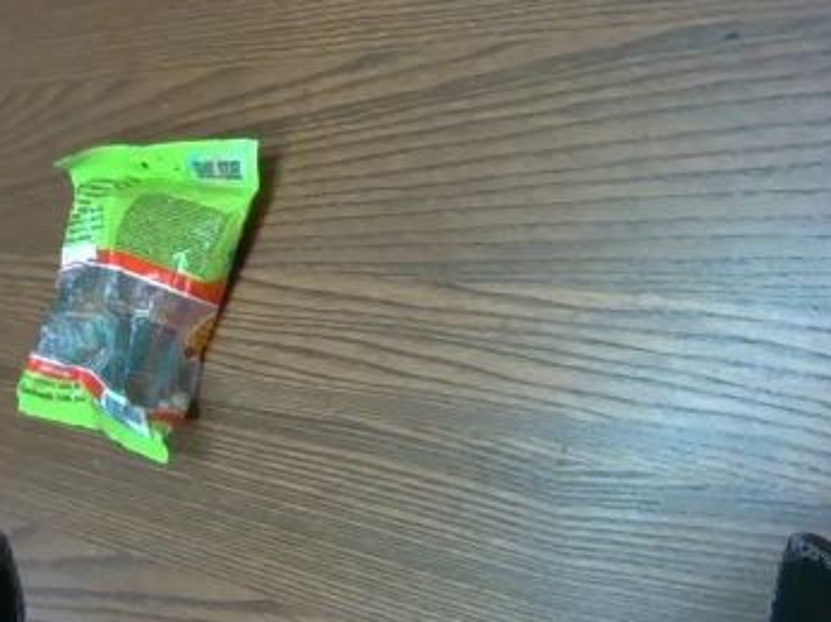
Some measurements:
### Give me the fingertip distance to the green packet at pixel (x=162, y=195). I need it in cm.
Right now, the green packet at pixel (x=162, y=195) is 36.4 centimetres from the gripper tips.

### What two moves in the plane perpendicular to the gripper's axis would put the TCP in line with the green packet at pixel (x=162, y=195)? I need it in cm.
The sideways and vertical offset from the gripper's axis to the green packet at pixel (x=162, y=195) is 12.8 centimetres left and 5.9 centimetres down.

